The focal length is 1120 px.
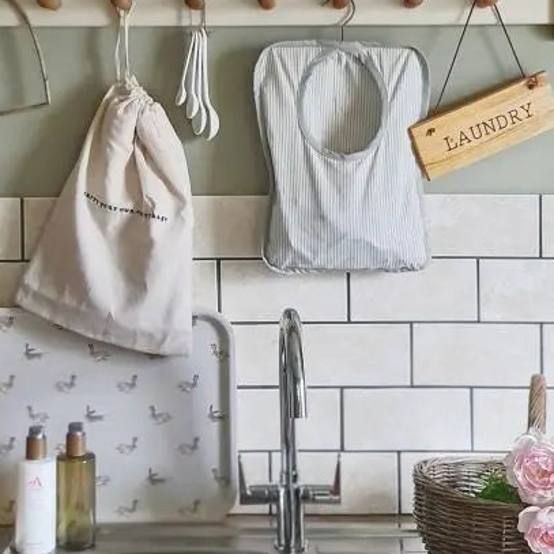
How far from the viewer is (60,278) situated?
165cm

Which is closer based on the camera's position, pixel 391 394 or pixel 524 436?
pixel 524 436

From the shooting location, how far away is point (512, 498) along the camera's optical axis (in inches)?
55.9

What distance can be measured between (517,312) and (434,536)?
16.7 inches

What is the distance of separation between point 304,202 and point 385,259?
0.48 feet

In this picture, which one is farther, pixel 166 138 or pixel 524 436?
pixel 166 138

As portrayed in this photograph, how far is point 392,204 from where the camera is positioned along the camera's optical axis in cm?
165

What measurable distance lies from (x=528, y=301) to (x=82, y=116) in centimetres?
74

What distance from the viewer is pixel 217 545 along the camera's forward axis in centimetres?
163

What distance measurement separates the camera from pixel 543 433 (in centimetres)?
144

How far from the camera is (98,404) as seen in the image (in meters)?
1.70

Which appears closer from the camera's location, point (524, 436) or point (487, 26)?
point (524, 436)

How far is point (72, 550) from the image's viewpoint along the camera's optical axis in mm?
1591

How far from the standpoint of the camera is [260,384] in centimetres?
172

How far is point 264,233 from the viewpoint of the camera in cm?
168

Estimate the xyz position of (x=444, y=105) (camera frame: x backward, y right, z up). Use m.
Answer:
(-1.70, 0.25, 0.26)

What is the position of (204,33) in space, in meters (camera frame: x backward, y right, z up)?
(-1.66, -0.11, 0.37)

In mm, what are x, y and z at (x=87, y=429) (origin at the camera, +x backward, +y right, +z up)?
(-1702, -288, -231)

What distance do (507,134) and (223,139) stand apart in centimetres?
42

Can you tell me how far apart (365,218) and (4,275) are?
56 centimetres

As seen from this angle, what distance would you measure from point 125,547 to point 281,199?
0.55 meters
